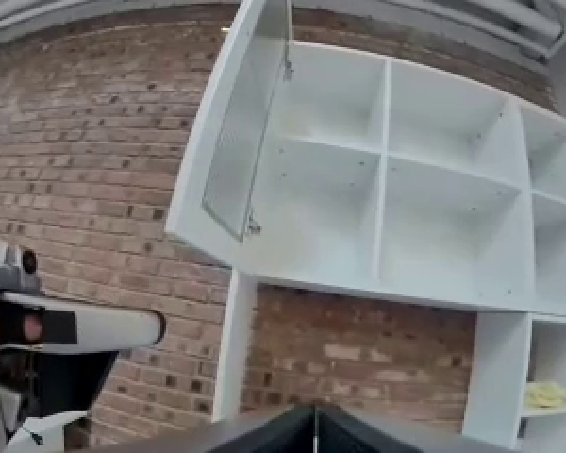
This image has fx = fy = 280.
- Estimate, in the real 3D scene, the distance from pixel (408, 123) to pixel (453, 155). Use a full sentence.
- Going straight from pixel (408, 123) to pixel (453, 155) covers 198 millimeters.
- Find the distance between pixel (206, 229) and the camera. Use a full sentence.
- Pixel (206, 229) appears at a camera distance of 375 millimeters.
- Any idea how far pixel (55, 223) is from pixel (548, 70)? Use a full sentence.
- The estimated distance from pixel (548, 70) to pixel (55, 223) is 2518 millimeters.
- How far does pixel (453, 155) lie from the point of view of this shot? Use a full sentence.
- The estimated depth of pixel (453, 155) from the camera is 897 millimeters.
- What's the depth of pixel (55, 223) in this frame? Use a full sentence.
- The picture puts pixel (55, 223) at a depth of 989 millimeters.
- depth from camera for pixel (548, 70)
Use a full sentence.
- Pixel (548, 70) appears at a camera distance of 1122 millimeters.
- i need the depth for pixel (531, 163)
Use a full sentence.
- In this image, the depth of pixel (531, 163) is roughly 863 millimeters.
